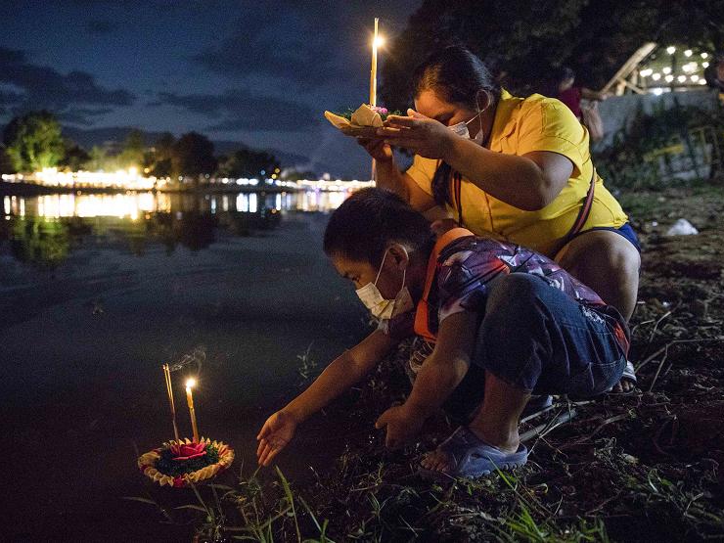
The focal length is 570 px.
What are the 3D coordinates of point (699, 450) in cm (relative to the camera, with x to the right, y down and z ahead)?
(112, 60, 193)

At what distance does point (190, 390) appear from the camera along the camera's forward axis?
2429 millimetres

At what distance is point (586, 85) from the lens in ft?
62.2

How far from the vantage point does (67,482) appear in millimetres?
2324

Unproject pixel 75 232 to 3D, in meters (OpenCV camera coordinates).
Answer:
(-5.94, -0.81, 11.64)

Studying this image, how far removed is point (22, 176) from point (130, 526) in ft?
278

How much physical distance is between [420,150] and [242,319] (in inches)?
123

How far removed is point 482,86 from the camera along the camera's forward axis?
99.6 inches

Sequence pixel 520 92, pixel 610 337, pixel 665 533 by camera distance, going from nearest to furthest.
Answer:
pixel 665 533 → pixel 610 337 → pixel 520 92

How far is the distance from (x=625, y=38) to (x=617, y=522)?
61.9 feet

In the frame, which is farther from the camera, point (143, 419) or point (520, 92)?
point (520, 92)

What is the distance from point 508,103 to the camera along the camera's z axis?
8.48 feet

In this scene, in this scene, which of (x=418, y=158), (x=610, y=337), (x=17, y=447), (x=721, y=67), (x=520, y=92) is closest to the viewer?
(x=610, y=337)

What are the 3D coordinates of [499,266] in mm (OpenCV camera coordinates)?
(461, -16, 1931)

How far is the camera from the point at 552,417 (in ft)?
7.81

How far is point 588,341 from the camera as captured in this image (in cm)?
186

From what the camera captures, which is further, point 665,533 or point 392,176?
point 392,176

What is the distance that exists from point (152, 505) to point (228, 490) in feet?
0.97

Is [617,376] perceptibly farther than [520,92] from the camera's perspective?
No

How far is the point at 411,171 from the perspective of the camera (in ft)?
10.2

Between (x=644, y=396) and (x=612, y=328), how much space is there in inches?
26.5

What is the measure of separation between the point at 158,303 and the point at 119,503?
3.38 meters

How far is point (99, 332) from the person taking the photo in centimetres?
440
